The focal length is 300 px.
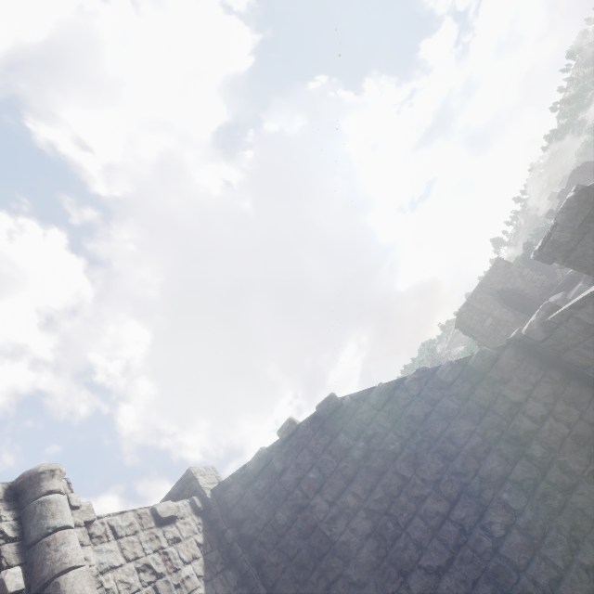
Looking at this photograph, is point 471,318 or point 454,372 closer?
point 454,372

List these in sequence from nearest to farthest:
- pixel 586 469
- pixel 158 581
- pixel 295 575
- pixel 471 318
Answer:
1. pixel 158 581
2. pixel 586 469
3. pixel 295 575
4. pixel 471 318

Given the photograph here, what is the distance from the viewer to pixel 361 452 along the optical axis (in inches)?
301

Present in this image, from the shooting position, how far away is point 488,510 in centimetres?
637

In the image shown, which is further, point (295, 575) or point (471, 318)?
point (471, 318)

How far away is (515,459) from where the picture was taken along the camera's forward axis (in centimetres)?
663

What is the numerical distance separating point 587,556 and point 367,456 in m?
4.29

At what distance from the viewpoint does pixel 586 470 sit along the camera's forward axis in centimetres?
621

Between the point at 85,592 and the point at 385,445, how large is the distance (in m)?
6.21

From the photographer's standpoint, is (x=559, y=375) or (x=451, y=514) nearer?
(x=451, y=514)

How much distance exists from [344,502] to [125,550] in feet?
15.4

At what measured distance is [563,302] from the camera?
17.5 metres

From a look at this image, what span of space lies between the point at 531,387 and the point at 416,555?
4.66 metres

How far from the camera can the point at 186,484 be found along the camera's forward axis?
27.9 feet

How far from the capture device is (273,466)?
820cm

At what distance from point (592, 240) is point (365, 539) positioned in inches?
288

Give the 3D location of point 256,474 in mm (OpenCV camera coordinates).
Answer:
(-1115, 4909, 8203)

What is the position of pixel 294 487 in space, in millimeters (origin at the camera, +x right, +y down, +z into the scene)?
(-61, 4992, 7773)

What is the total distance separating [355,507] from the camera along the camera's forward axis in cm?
714

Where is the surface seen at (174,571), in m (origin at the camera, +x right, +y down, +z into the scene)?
(-2.42, 5.44, 5.89)

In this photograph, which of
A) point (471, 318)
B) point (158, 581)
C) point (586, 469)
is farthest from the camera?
point (471, 318)

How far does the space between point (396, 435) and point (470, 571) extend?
107 inches

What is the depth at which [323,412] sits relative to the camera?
27.3ft
